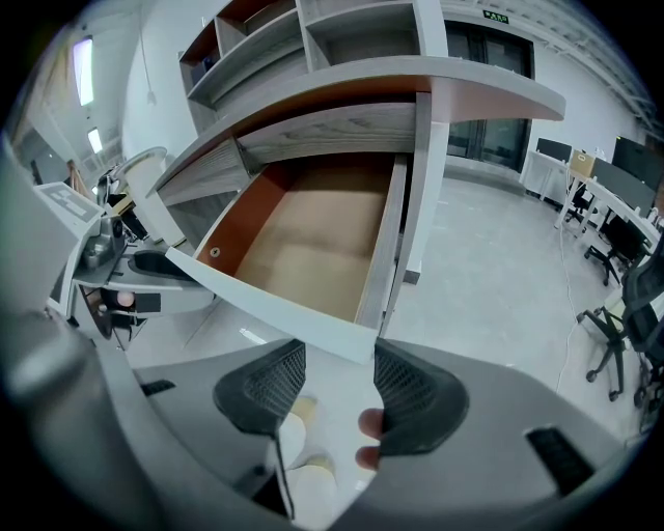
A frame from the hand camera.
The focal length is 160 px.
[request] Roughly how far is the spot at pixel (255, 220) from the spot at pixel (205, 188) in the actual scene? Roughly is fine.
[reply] About 170 mm.
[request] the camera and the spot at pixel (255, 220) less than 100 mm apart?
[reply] Nope.
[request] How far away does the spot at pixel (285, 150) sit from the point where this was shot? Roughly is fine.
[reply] About 157 mm.
